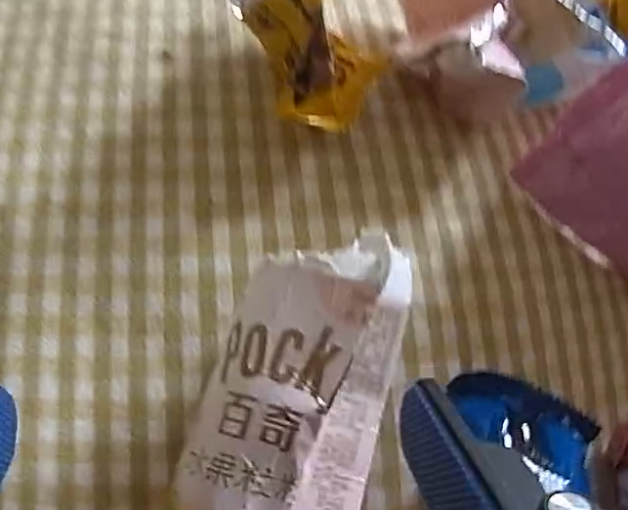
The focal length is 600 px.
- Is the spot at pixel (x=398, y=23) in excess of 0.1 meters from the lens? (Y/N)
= Y.
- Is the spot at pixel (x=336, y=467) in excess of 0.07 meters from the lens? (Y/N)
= Y.
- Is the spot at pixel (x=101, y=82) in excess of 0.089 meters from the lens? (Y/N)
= Y.
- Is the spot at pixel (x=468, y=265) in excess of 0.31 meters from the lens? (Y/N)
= N.
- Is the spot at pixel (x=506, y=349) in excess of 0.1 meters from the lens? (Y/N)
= Y.
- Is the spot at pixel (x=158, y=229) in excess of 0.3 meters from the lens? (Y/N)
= N.
